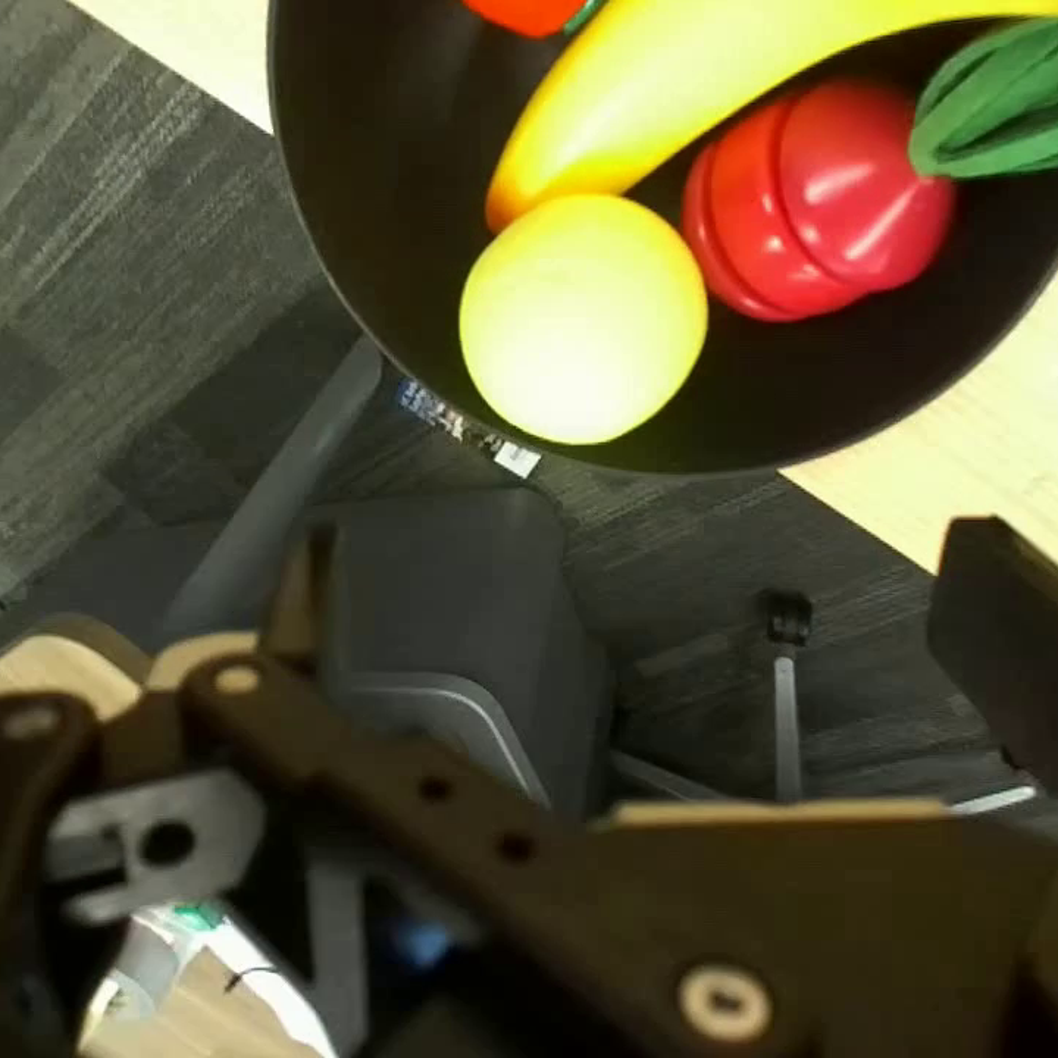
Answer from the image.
Ignore everything else; how wide is the pale yellow lemon-like fruit at (x=582, y=319) (cm)? No need to be exact. Spell it out.
Answer: Six centimetres.
depth of the banana at (x=691, y=83)
(in cm) No need to be exact. Spell it out.
Answer: Twenty-four centimetres.
